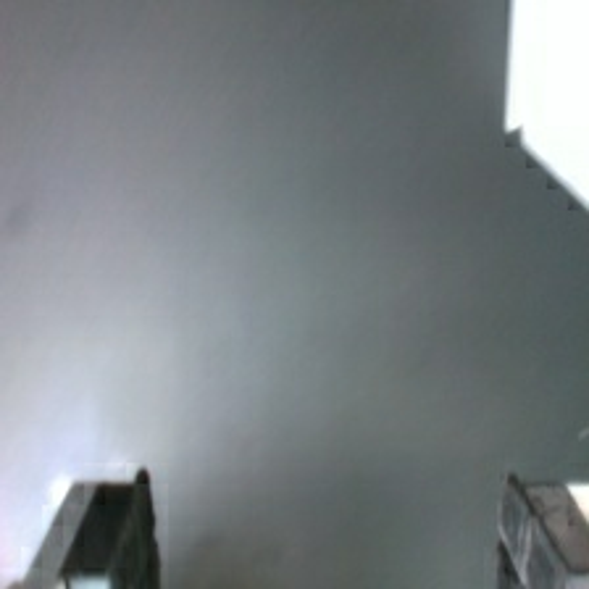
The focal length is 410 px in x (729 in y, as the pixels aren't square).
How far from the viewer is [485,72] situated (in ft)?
0.449

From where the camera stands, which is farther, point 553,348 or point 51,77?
point 553,348

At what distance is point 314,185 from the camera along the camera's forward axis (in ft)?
0.456

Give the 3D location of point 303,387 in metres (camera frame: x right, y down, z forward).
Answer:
(0.002, 0.021, 0.160)

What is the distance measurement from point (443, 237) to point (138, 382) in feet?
0.374

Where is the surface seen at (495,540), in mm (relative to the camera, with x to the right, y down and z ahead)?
(94, 67, 198)

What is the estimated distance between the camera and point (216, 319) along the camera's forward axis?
147mm

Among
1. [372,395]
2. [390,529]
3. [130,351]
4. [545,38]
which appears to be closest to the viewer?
[545,38]

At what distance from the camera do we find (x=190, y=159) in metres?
0.131

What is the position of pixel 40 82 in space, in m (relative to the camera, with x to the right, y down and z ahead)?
(-0.074, -0.033, 0.119)

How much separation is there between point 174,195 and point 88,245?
0.029 meters

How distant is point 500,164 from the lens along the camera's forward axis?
14.7 centimetres

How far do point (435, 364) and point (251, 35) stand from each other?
3.93 inches

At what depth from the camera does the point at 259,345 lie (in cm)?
15.2

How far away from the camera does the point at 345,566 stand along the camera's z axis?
7.45 inches

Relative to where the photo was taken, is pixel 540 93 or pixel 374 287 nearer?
pixel 540 93

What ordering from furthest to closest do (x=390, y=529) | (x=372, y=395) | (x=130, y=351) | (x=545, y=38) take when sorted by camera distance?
(x=390, y=529) → (x=372, y=395) → (x=130, y=351) → (x=545, y=38)

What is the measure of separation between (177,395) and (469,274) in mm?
112

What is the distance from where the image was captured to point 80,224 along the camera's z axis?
0.431ft

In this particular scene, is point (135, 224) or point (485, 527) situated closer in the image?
point (135, 224)

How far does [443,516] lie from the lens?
0.189m
